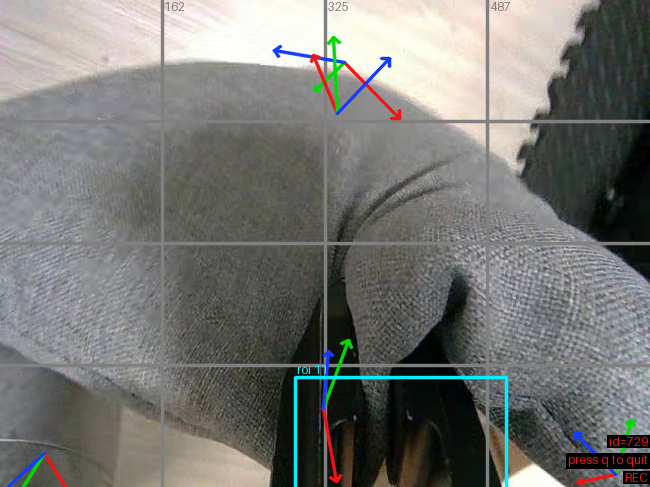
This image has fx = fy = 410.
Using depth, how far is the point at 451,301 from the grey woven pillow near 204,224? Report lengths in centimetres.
6.2cm

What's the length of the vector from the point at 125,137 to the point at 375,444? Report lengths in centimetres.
10.1cm

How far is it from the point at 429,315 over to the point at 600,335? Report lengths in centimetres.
2.6cm

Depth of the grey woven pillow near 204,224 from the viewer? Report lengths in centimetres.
10.1cm

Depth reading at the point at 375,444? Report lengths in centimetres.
7.0cm

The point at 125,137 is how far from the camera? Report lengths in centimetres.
11.5cm

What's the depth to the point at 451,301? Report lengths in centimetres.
6.6cm

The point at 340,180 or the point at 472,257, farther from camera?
the point at 340,180

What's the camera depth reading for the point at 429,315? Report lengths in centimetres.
6.4cm

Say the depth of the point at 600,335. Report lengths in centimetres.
6.2cm

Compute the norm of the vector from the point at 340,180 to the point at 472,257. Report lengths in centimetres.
6.3cm

